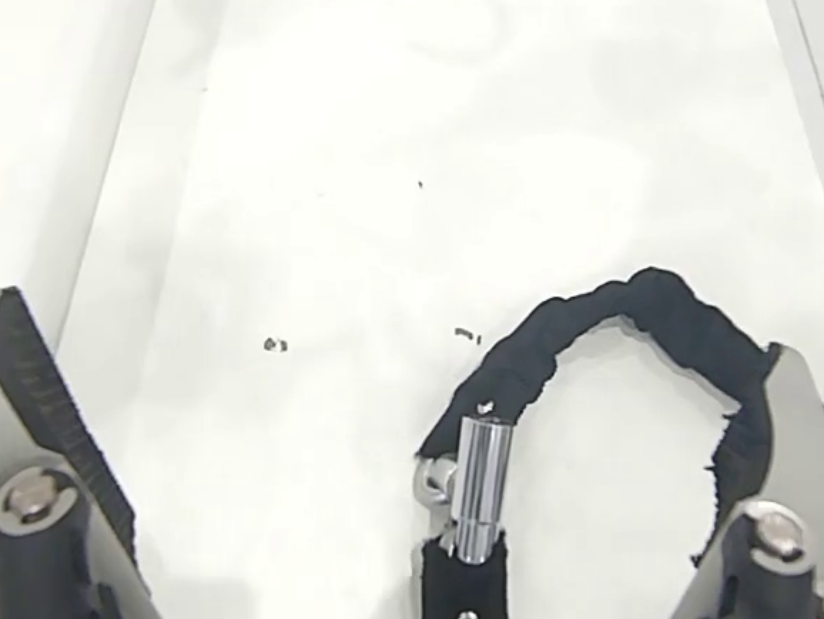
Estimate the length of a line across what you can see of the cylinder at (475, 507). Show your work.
Actual span ≈ 5.1 cm
Opposite edges: (470, 563), (486, 413)
Span in the image = sqrt((486 - 470)^2 + (563 - 413)^2) = 151 px
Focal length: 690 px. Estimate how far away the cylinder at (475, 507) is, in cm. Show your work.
Depth = focal length * actual span / span in the image = 690 * 5.1 / 151 = 23.3 cm
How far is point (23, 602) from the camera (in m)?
0.075
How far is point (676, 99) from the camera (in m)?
0.382
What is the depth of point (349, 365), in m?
0.276
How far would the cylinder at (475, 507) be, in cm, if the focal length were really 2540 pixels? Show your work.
Depth = focal length * actual span / span in the image = 2540 * 5.1 / 151 = 85.8 cm
